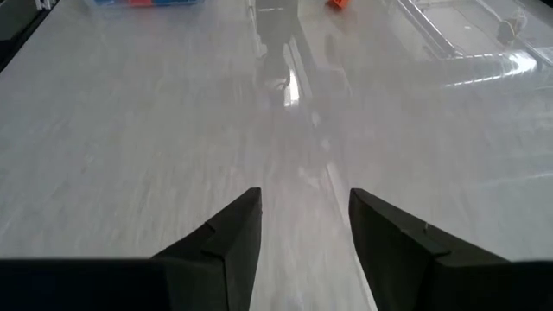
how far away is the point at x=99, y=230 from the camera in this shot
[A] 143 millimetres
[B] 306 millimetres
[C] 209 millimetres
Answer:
C
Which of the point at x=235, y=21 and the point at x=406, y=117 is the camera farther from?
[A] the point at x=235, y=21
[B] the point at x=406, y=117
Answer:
A
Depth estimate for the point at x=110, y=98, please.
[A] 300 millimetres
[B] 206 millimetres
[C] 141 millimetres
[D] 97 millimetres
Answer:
A
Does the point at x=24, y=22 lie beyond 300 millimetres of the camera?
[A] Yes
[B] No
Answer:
A
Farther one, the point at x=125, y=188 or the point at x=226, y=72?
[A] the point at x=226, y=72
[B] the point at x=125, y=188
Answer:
A
